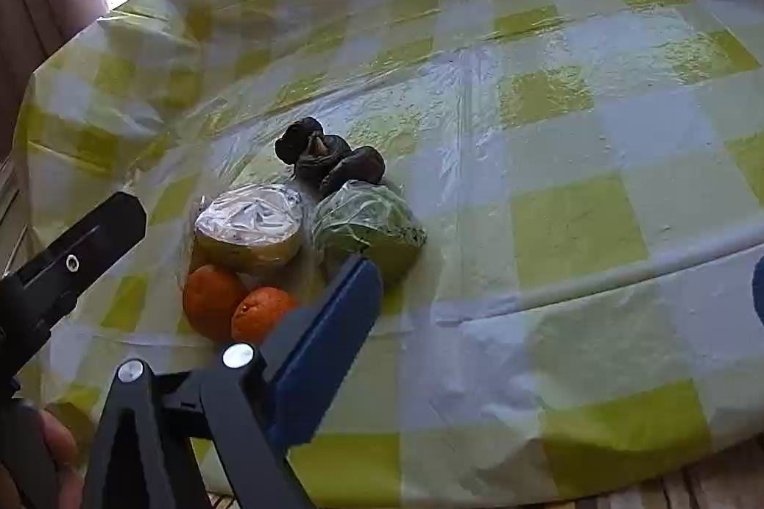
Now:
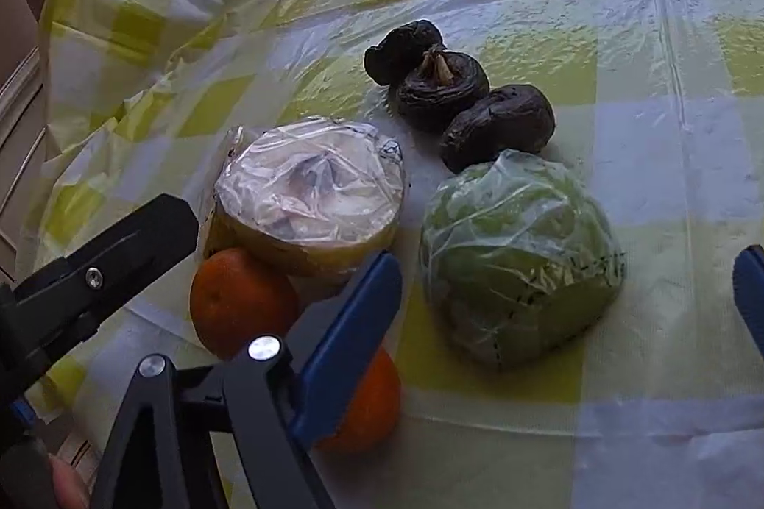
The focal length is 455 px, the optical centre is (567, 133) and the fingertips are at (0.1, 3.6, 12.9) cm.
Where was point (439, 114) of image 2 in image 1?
[321, 173]
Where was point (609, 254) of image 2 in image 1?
[407, 227]
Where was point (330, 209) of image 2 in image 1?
[261, 227]
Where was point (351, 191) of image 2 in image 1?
[272, 218]
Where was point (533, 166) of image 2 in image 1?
[363, 186]
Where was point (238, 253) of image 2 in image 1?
[210, 266]
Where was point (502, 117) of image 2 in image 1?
[347, 164]
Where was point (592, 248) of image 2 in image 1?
[395, 222]
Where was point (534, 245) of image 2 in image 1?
[360, 221]
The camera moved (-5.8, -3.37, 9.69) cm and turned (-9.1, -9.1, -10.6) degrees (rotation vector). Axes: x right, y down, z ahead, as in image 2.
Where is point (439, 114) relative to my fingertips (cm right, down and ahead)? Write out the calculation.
In image 1: (321, 173)
Lens distortion: large, but it has little effect on this depth
Without the rotation = (321, 173) rotated by (9.1, 9.1, 10.6) degrees = (410, 64)
Disparity in y = 64 - 114 = -50 px
Pixels from centre = 64 - 133 = -69 px
Depth = (focal length * move down - pixels from centre * move ahead) / disparity = (455 * (-3.37) - (-69) * 9.69) / (-50) = (-1533.35 - (-668.61)) / (-50) = -864.74 / (-50) = 17.3 cm
Right of the camera: about -5.0 cm
Down from the camera: about -0.8 cm
From the fingertips = (right, down, depth) - fingertips = (-5.0, -0.8, 17.3) - (0.1, 3.6, 12.9) = (-5.1, -4.4, 4.4) cm
Would the fingertips close on that exact spot? no
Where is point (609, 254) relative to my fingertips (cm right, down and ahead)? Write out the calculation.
In image 1: (407, 227)
Lens distortion: too large to triangulate
Depth: about 12.1 cm
Right of the camera = (x - centre x) * depth / focal length = (609 - 567) * 12.1 / 455 = 1.1 cm
Down from the camera = (y - centre y) * depth / focal length = (254 - 133) * 12.1 / 455 = 3.2 cm
From the fingertips = (right, down, depth) - fingertips = (1.1, 3.2, 12.1) - (0.1, 3.6, 12.9) = (1.0, -0.4, -0.8) cm
Would the fingertips close on that exact spot? yes
